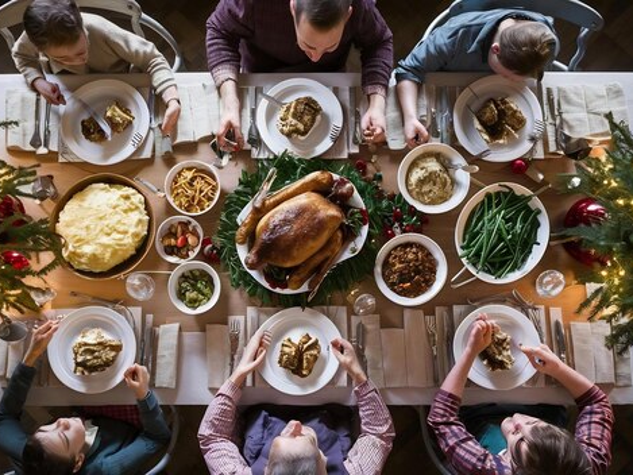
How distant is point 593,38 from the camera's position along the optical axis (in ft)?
10.6

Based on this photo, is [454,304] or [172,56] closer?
[454,304]

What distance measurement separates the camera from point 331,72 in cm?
224

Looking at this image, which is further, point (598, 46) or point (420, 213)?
point (598, 46)

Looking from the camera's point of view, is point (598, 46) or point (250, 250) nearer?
point (250, 250)

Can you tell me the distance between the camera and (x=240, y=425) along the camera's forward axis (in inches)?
81.4

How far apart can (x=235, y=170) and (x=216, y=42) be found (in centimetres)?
46

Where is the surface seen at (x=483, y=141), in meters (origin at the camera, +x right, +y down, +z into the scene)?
(0.54, -0.31, 1.99)

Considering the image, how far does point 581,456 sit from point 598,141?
0.99 m

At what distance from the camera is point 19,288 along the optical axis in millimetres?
1597

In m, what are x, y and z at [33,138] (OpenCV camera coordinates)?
(-0.92, -0.32, 1.94)

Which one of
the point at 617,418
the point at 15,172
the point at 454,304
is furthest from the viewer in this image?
the point at 617,418

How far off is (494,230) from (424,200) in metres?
0.23

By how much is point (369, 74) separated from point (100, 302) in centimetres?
115

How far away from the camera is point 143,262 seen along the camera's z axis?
193 centimetres

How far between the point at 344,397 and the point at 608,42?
8.13 ft

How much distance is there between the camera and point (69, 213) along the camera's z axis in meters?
1.81

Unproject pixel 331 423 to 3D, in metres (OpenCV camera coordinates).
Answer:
(0.05, 0.63, 2.05)

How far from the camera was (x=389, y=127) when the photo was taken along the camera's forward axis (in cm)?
203

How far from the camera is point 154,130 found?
1.99 metres

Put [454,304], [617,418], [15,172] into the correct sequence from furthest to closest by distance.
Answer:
1. [617,418]
2. [454,304]
3. [15,172]

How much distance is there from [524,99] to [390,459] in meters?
1.79

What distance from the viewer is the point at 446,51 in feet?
6.53
